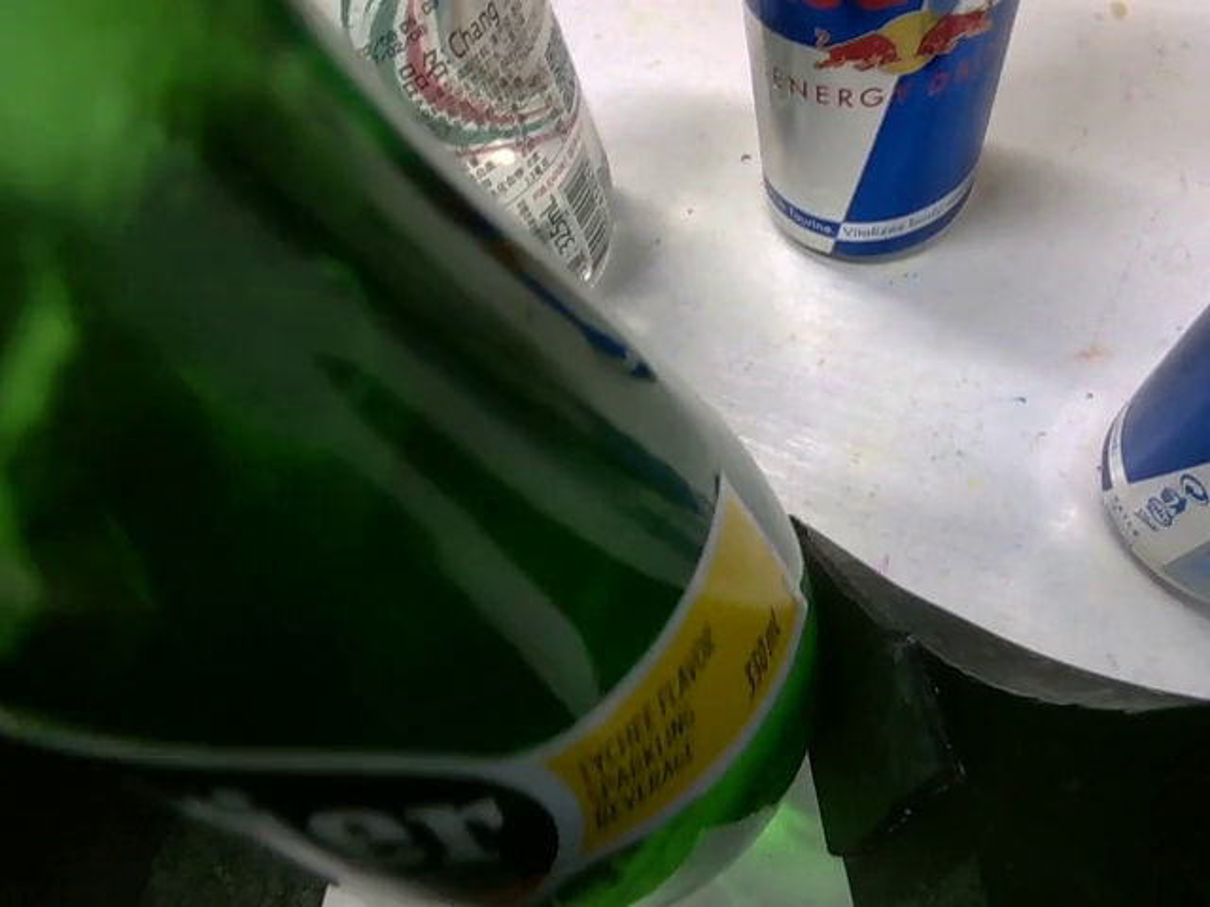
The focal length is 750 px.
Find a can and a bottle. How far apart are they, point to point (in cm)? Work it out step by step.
Can: pixel (876, 89), depth ≈ 14.1 cm
Bottle: pixel (322, 339), depth ≈ 5.4 cm
Difference in the image plane ≈ 9.3 cm
Depth difference = 14.1 − 5.4 = 8.7 cm
Distance = √(difference in the image plane² + depth difference²) = √(9.3² + 8.7²) = 12.7 cm
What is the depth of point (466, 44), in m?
0.137
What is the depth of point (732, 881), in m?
0.145
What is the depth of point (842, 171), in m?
0.164
